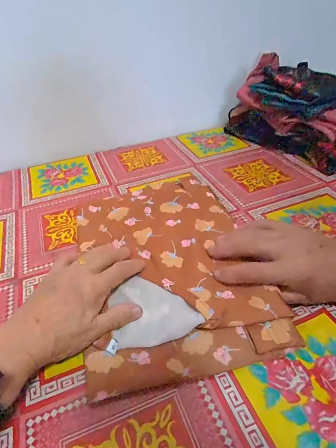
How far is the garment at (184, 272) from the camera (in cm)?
32.5
